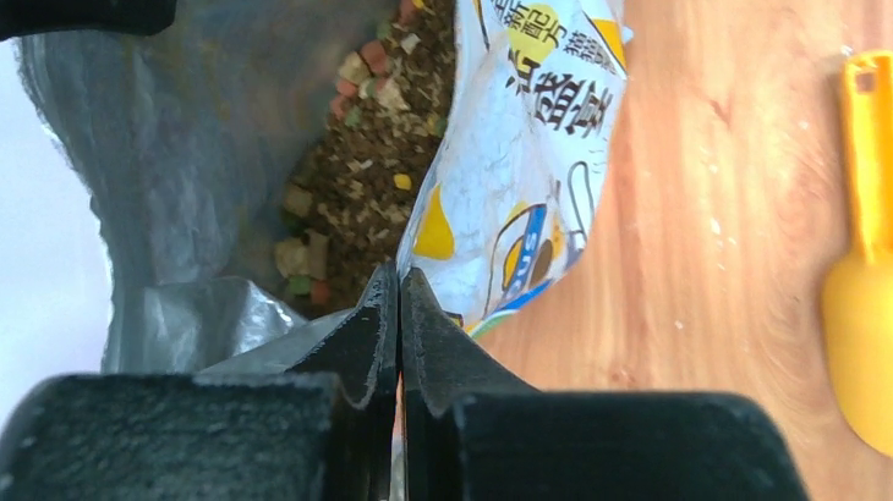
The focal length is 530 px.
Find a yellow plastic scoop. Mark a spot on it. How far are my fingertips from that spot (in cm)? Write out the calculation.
Where the fingertips would meet: at (400, 275), depth ≈ 14.9 cm
Yellow plastic scoop: at (870, 284), depth ≈ 28.9 cm
Forward = object depth − fingertip depth = 28.9 − 14.9 = 14.0 cm
Right of the fingertips ≈ 25.8 cm
Down from the fingertips ≈ 2.2 cm
Total distance = √(forward² + right² + down²) = √(14.0² + 25.8² + 2.2²) = 29.4 cm
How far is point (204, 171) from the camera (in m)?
0.244
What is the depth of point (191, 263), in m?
0.228
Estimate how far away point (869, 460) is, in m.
0.312
